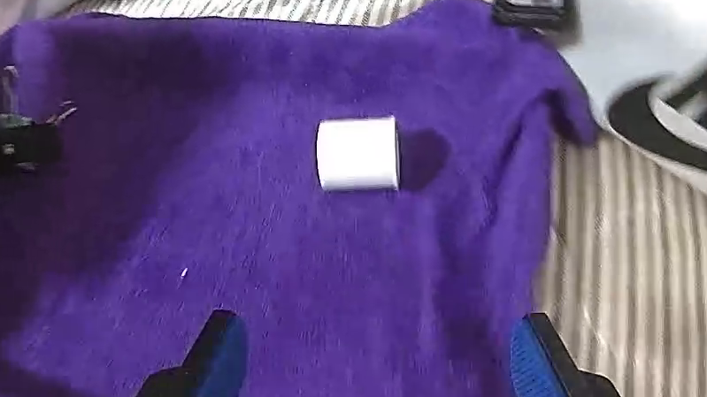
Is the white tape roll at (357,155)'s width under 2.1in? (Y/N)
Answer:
Y
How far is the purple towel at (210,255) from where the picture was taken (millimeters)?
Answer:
roughly 222mm
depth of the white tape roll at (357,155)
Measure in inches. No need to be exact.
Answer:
roughly 8in
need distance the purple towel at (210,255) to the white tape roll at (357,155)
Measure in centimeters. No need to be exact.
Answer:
roughly 8cm
